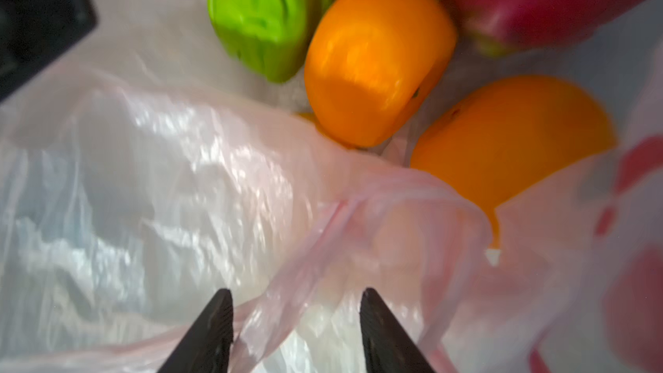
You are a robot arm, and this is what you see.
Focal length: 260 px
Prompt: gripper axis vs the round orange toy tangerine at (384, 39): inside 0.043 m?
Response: no

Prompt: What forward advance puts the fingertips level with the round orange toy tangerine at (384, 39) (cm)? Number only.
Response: 5.0

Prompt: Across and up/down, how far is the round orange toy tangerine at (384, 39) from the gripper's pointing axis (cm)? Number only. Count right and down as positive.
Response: (3.7, -7.8)

